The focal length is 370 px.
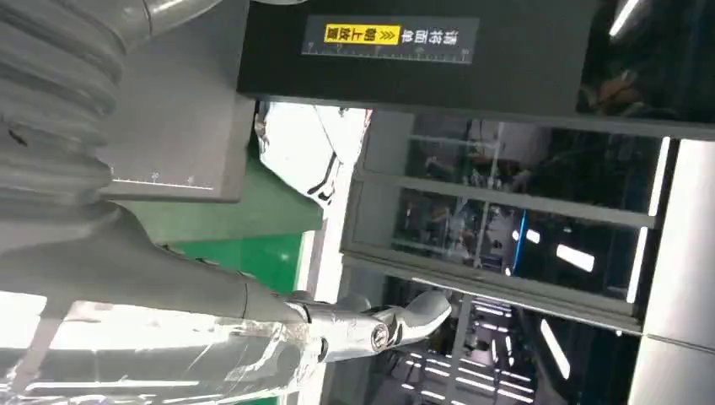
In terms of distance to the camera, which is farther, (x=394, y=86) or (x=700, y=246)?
(x=700, y=246)

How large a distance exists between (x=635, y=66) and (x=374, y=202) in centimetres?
227.3

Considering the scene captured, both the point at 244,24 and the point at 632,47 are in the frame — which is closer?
the point at 632,47

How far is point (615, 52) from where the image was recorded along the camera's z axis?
0.300 metres

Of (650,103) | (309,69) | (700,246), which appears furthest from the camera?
(700,246)

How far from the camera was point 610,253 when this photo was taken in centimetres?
211.7

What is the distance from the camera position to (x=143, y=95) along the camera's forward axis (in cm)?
32.5

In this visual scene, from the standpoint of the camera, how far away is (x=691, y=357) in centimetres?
181.5

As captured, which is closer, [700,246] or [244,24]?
[244,24]

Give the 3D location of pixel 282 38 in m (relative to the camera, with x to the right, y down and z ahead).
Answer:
(-0.088, -0.191, 0.415)

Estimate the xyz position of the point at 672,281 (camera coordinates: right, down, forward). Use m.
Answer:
(1.598, 0.390, 1.846)

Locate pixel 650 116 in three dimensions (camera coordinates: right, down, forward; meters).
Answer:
(0.237, -0.072, 0.294)

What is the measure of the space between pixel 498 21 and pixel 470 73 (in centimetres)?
5.2

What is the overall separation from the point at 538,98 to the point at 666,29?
104mm

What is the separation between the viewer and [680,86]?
0.288 meters

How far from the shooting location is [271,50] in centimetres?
42.0

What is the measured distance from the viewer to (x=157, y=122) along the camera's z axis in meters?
0.342

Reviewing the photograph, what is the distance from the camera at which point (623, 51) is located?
29.9 cm

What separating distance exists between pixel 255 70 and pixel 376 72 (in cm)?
15.1

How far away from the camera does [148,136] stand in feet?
1.102

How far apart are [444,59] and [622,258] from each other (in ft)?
7.533

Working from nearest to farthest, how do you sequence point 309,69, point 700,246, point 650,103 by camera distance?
point 650,103, point 309,69, point 700,246

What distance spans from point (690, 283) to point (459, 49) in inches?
87.54
